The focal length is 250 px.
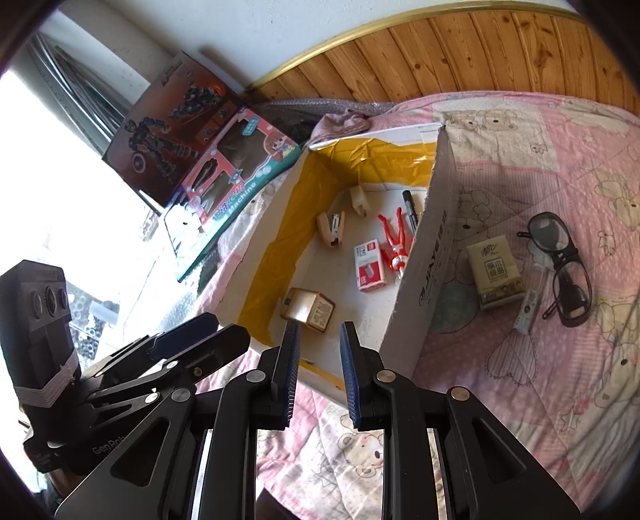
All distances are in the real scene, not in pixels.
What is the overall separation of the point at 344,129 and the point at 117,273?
5.361 m

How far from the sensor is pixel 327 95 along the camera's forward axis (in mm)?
571

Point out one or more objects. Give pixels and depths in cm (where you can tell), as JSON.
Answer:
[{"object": "tissue pack", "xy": [496, 272], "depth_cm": 21.2}, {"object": "bed", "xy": [520, 392]}, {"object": "small tube", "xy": [528, 310]}]

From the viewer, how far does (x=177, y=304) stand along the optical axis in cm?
59.7

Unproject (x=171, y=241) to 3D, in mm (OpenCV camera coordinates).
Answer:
(-443, -73, 661)

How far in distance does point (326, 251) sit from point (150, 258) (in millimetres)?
5191

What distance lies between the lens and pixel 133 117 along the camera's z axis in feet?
1.683

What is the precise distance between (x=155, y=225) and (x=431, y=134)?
6.472 meters

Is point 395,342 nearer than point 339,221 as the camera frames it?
Yes

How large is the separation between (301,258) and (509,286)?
30.5 centimetres

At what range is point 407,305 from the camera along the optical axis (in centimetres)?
17.7

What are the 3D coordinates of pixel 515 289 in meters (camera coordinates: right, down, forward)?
(0.204, 0.025, 0.192)

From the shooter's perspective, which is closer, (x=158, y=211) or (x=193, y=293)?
(x=193, y=293)

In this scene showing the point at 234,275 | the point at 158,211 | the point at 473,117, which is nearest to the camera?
the point at 234,275

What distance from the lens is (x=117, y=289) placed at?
3907 millimetres

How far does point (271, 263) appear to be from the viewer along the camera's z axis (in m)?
0.360

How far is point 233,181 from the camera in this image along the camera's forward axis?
1.967 ft

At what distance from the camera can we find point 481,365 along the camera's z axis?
198 millimetres
